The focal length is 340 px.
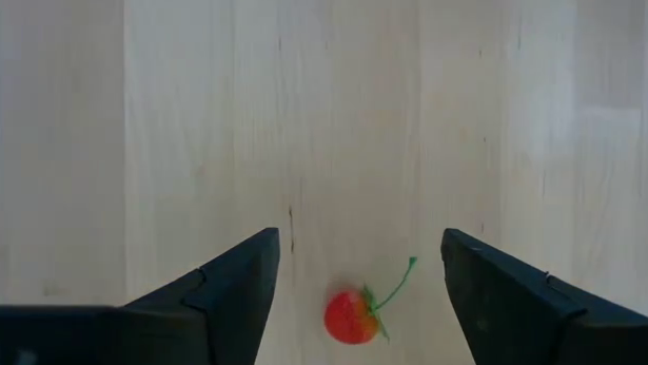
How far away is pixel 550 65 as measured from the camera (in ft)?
0.64

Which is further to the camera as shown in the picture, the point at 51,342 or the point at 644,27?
the point at 644,27

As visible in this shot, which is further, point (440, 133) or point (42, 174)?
point (440, 133)

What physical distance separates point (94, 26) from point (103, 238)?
94 millimetres

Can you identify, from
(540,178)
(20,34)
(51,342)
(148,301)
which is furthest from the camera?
(540,178)

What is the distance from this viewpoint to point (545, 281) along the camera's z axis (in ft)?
0.23

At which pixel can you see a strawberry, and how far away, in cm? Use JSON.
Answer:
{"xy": [350, 315], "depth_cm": 16.6}

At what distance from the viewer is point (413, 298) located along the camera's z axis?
0.18 m

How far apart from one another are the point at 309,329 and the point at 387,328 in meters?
0.04

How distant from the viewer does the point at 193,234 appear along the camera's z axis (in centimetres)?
15.8

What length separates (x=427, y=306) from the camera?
178mm

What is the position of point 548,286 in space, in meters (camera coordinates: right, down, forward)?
(0.045, 0.021, 0.067)

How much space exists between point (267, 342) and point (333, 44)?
150 mm

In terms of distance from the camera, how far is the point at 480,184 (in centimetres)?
18.6

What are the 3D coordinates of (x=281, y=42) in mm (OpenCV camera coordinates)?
(-21, -68, 167)

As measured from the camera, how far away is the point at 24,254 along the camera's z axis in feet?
0.48

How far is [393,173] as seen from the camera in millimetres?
177

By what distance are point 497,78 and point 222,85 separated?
0.487ft
